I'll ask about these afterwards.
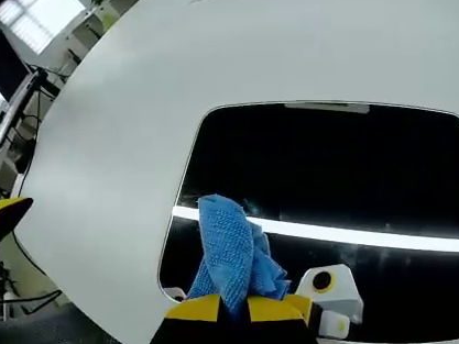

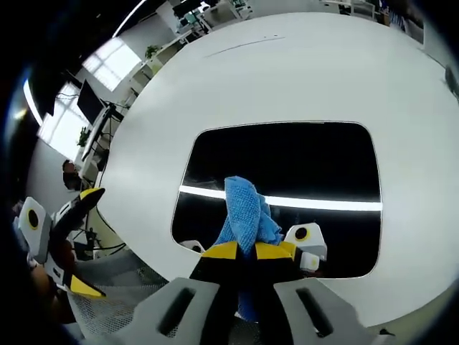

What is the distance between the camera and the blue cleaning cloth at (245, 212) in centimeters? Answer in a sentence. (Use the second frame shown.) The depth at the blue cleaning cloth at (245, 212) is 10.9 centimeters.
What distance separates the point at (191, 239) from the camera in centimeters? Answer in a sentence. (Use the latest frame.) Along the camera's viewing axis, the point at (191, 239) is 15.8 centimeters out.
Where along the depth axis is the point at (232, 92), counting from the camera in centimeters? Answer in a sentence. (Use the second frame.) Measured from the camera, the point at (232, 92) is 24.2 centimeters away.
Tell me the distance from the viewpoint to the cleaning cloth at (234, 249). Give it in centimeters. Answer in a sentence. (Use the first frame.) The range from the camera to the cleaning cloth at (234, 249) is 10.7 centimeters.
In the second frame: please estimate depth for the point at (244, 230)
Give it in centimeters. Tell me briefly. The point at (244, 230) sits 10.2 centimeters from the camera.
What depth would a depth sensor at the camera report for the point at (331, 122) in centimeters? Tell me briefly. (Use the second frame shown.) The point at (331, 122) is at a depth of 14.3 centimeters.
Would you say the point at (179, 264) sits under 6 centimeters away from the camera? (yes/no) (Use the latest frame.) No
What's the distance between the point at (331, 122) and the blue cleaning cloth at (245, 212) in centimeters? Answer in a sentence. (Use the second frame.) Taking depth into account, the point at (331, 122) and the blue cleaning cloth at (245, 212) are 13.9 centimeters apart.
